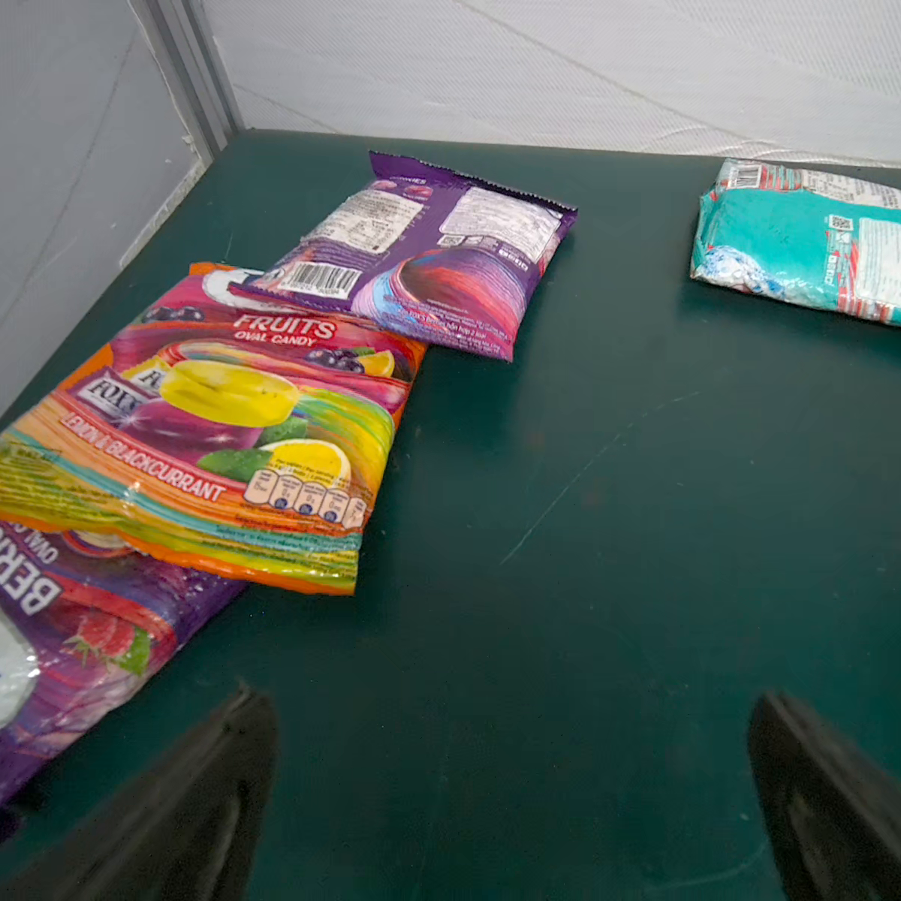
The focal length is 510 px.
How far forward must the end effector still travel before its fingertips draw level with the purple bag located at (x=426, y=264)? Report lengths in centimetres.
19.8 cm
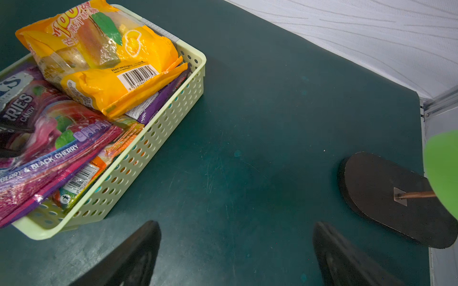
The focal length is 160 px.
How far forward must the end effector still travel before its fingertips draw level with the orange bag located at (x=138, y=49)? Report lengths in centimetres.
18.3 cm
